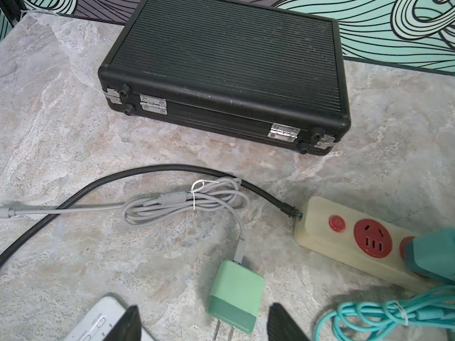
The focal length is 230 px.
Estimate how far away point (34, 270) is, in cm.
23.0
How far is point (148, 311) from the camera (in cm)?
21.9
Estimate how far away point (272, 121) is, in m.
0.273
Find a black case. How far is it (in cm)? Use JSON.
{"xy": [222, 64], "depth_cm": 29.0}
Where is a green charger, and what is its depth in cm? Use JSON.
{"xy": [236, 296], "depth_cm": 20.2}
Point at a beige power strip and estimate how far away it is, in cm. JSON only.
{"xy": [319, 226], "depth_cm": 23.7}
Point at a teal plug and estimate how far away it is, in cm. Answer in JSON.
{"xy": [452, 254], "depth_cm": 18.2}
